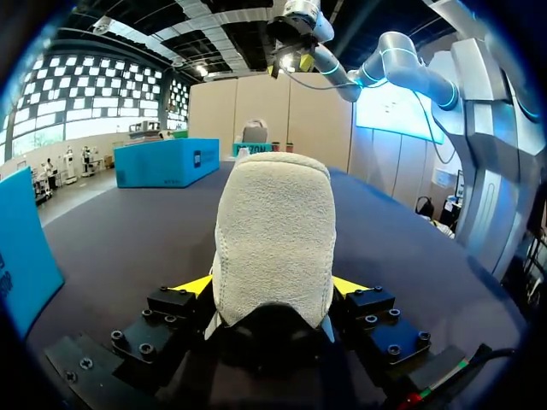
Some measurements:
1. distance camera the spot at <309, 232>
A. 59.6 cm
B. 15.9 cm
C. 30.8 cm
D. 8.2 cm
D. 8.2 cm
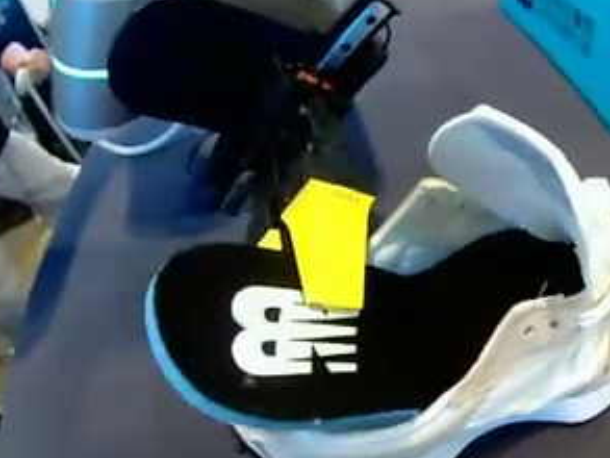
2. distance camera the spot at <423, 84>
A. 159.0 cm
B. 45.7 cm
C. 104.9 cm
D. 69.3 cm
B. 45.7 cm
